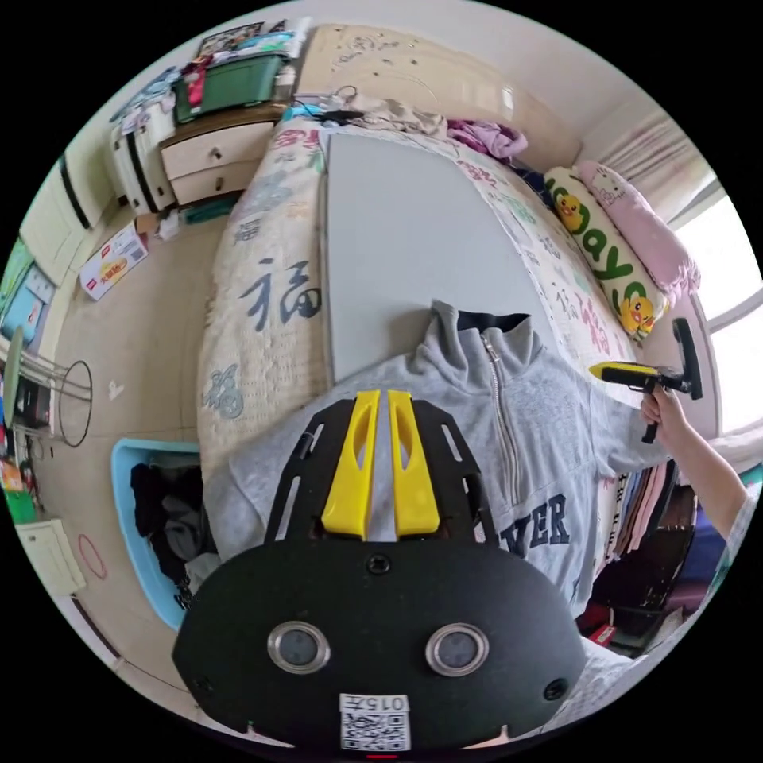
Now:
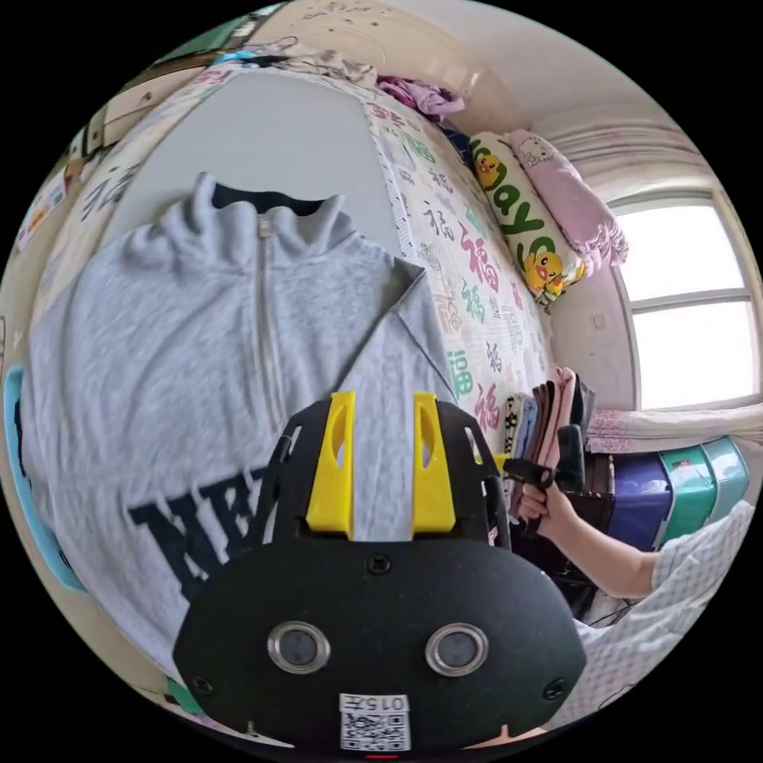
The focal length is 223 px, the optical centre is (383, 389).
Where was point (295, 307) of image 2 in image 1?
[519, 415]
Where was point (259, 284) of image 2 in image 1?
[498, 401]
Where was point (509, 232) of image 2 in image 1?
[602, 277]
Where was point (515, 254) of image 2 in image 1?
[611, 300]
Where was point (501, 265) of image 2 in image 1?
[604, 317]
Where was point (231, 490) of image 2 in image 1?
hidden
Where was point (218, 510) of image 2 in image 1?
hidden
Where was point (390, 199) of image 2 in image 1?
[537, 289]
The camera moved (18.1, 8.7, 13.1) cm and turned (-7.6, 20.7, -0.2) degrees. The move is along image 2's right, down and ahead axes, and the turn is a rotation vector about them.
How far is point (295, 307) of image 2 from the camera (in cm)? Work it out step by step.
Match in image 1: (519, 415)
Lens distortion: too large to triangulate
Estimated depth ≈ 22.1 cm
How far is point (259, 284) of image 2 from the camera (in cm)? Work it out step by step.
Match in image 1: (498, 401)
Lens distortion: too large to triangulate
Estimated depth ≈ 19.7 cm
